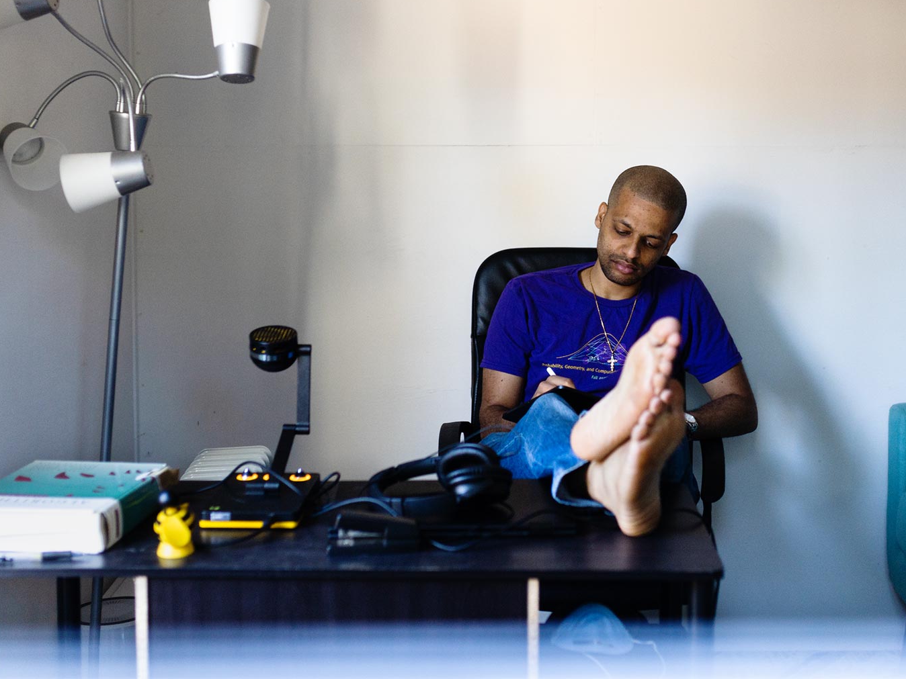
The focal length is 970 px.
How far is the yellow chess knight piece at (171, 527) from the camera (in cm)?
133.3
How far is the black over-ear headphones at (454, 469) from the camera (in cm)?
147.1
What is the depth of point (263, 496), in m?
1.49
